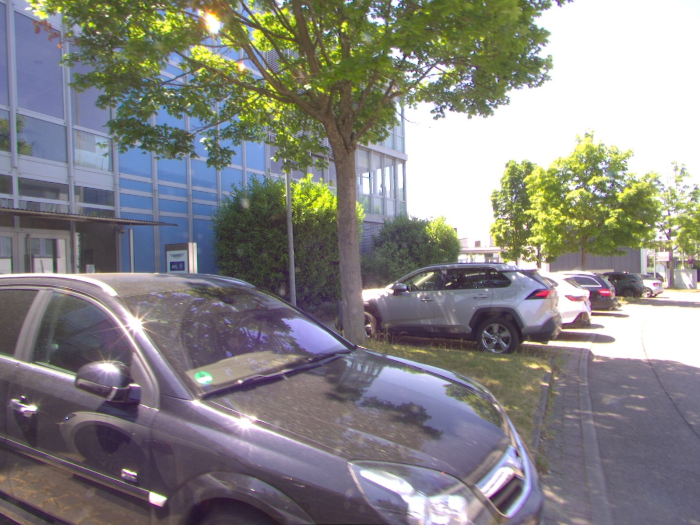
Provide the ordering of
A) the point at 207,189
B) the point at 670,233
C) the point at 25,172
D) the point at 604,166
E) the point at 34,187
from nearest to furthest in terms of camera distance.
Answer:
the point at 25,172, the point at 34,187, the point at 207,189, the point at 604,166, the point at 670,233

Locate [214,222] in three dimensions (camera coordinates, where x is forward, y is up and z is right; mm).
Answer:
(12063, 1097, -3841)

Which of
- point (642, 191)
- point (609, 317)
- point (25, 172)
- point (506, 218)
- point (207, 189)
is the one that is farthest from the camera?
point (506, 218)

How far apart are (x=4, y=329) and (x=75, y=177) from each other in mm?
9706

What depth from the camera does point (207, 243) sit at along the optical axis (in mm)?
14133

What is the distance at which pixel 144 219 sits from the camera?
10.4 metres

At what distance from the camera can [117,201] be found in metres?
11.5

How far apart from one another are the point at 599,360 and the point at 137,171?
12.1 meters

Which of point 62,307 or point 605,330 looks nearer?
point 62,307

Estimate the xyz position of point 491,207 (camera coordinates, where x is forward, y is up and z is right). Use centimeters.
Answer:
(2909, 353, 943)

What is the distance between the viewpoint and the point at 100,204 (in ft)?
38.8

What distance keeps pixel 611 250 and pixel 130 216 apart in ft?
70.3

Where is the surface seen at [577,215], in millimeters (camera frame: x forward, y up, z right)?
(26080, 2738, 13565)

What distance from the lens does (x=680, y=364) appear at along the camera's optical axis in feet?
24.8

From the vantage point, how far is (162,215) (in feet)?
41.8

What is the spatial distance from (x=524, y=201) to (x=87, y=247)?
24146 mm

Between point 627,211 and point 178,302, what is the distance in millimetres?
24215

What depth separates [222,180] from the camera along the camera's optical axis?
48.4ft

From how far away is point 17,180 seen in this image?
9.39 m

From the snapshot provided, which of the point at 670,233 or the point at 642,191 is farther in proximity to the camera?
the point at 670,233

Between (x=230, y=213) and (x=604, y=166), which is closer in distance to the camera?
(x=230, y=213)

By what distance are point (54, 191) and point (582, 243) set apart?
23.0 metres

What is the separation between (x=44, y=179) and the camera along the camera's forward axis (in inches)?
390
